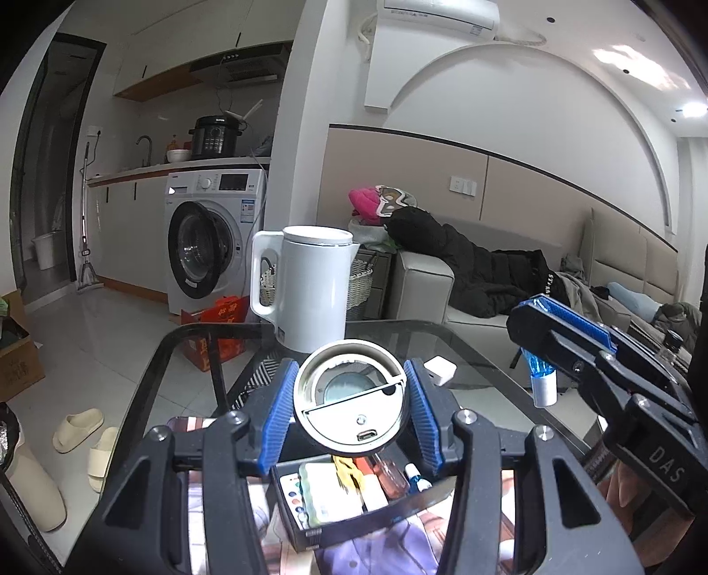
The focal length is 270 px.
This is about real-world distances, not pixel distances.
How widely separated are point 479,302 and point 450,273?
0.195m

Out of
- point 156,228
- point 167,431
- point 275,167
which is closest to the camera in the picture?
point 167,431

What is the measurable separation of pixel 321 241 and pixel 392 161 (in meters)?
1.327

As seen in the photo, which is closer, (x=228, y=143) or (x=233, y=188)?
(x=233, y=188)

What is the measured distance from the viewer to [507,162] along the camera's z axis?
4.614 ft

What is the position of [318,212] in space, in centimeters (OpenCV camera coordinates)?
(-21.6, -51.5, 166.5)

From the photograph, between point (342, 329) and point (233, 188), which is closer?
point (342, 329)

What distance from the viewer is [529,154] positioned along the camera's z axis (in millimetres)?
1372

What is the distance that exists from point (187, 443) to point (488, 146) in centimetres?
192.1

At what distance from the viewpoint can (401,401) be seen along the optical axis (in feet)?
0.361

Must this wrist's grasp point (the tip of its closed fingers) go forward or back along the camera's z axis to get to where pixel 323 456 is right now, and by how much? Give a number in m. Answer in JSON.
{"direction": "forward", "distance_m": 0.145}

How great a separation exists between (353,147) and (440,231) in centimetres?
81.9

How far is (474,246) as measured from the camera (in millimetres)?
1321

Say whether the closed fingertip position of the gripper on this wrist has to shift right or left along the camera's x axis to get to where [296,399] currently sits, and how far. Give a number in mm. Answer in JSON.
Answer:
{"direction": "left", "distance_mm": 23}

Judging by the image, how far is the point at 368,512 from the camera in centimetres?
15.9

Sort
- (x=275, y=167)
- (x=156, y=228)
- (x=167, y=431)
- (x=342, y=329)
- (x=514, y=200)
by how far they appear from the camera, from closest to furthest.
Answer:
(x=167, y=431) < (x=342, y=329) < (x=275, y=167) < (x=156, y=228) < (x=514, y=200)

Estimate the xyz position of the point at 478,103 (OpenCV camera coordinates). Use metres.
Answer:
(0.832, -1.256, 1.323)

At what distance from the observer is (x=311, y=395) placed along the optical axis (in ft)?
0.364

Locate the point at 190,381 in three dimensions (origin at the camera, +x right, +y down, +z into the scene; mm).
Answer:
(-273, 146, 382)

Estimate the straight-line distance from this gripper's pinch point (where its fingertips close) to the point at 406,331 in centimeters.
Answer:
53.1

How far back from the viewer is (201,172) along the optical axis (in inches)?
42.92

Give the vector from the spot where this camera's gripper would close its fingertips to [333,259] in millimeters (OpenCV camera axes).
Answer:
(-32, -94, 334)

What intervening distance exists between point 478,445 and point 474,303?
41.02 inches

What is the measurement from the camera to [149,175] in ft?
3.956

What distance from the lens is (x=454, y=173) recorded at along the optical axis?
148.5 centimetres

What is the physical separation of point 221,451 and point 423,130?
71.68 inches
